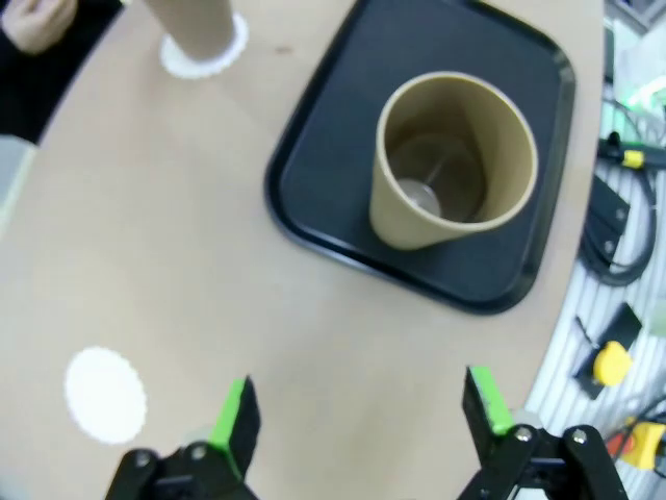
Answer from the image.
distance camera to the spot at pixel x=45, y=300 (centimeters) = 32.1
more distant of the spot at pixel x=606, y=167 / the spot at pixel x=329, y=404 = spot at pixel x=606, y=167
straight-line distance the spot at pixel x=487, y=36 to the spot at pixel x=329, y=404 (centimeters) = 41.8
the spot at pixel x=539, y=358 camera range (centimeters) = 31.8
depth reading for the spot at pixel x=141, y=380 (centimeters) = 31.4
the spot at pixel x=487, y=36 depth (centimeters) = 35.5
